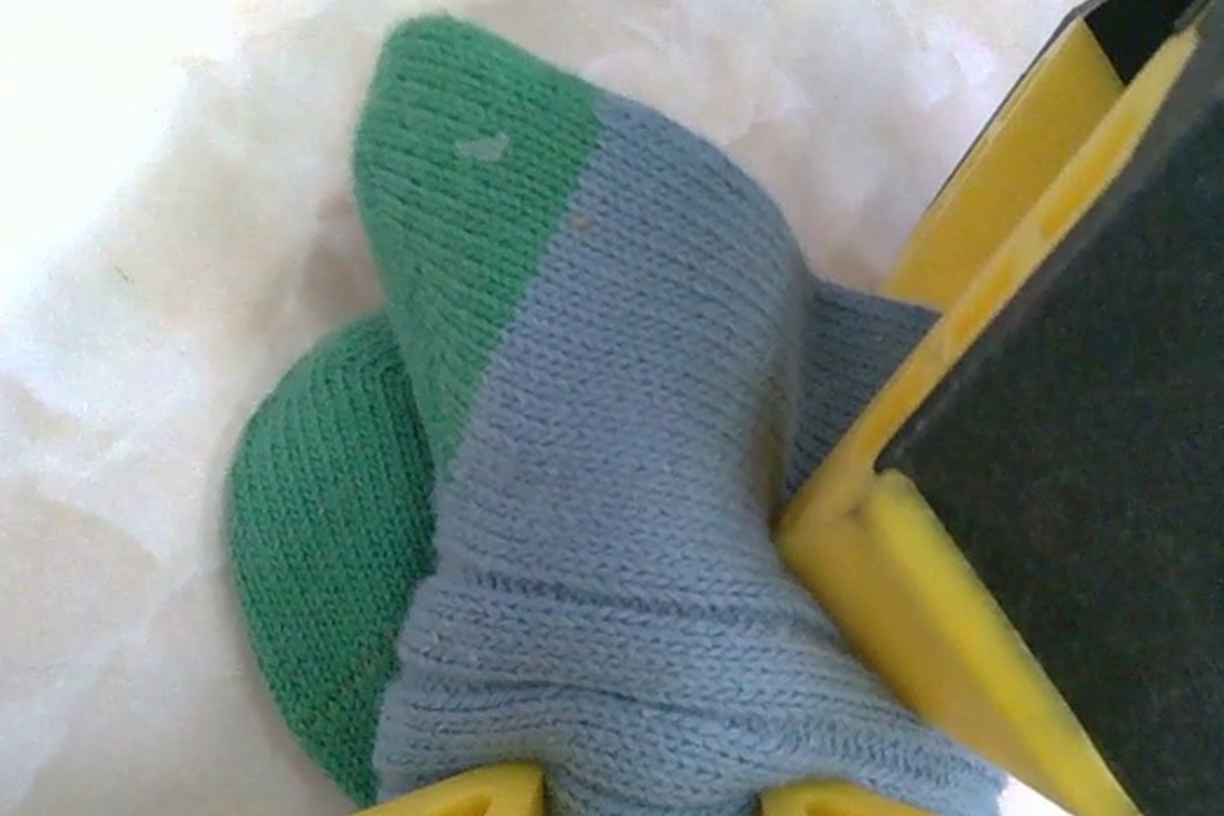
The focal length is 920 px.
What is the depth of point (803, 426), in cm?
10.4
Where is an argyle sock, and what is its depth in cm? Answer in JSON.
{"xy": [626, 368], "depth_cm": 8.8}
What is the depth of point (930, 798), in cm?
8.9
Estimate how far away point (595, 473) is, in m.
0.086
